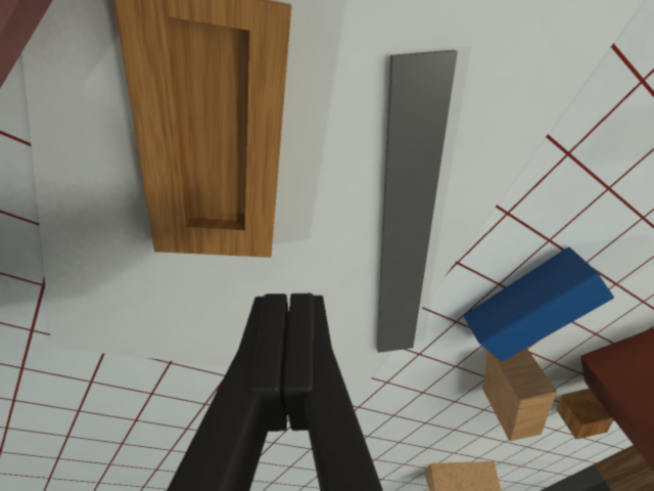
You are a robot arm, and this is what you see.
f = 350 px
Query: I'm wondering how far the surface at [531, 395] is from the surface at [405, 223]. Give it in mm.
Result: 157
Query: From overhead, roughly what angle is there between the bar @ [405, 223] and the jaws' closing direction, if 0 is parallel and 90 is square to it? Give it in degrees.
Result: 87
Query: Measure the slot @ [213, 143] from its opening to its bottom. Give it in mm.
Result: 8
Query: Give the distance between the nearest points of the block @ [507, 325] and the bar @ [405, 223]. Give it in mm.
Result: 34
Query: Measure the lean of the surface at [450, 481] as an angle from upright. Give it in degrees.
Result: 21
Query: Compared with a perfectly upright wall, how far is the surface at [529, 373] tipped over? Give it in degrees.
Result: 0
